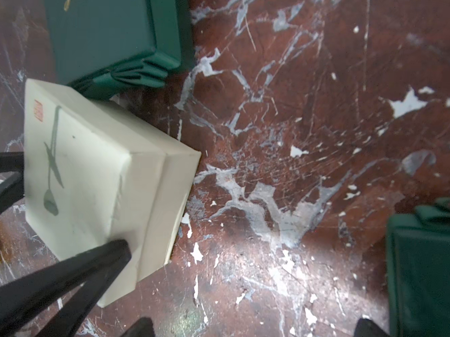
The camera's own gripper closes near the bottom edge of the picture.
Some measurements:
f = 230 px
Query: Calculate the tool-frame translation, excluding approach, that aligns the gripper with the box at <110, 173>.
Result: 6.3 centimeters to the left; 5.2 centimeters up
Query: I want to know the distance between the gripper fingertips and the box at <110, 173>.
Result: 8.7 centimeters
